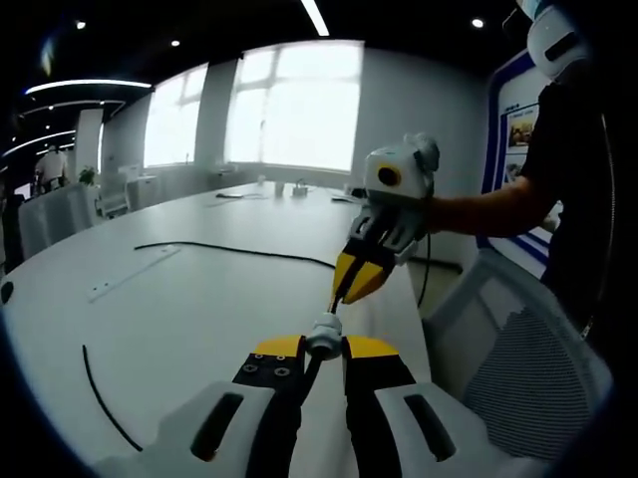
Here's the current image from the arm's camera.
* **the gland near [321, 336] depth estimate:** 114 mm.
* **Euclidean the gland near [321, 336]–point [375, 84]:** 2620 mm.
* **point [442, 191] z distance from camera:** 2093 mm.
* **point [294, 311] z distance from camera:** 326 mm.
